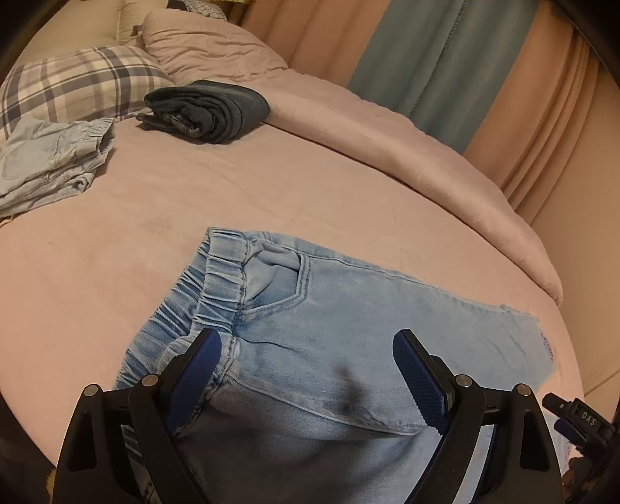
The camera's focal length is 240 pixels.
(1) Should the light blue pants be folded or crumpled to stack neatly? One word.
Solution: Folded
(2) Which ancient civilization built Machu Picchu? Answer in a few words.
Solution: The Inca civilization
(3) Can you tell how far the surface at <264, 453> is from the camera? Use cm.
Solution: Approximately 10.5 cm.
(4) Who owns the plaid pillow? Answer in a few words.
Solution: Can't tell from the photo
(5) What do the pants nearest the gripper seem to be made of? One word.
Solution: Denim
